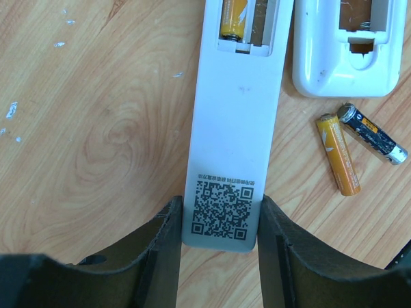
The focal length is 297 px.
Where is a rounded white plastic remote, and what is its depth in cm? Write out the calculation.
Position in the image: (347, 61)
Endpoints: (293, 47), (402, 49)
Apparent size = sqrt((402 - 293)^2 + (49 - 47)^2) = 109 px
Real size ≈ 4.9 cm
Depth = focal length * real size / apparent size = 297 * 4.9 / 109 = 13.4 cm
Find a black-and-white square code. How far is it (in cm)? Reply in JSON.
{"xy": [222, 210], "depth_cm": 12.1}
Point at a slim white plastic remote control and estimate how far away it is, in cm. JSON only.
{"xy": [232, 137], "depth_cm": 12.3}
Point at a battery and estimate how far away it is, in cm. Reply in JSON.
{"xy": [234, 17], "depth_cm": 11.4}
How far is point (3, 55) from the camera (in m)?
0.13
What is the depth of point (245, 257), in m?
0.08
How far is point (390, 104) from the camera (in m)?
0.15
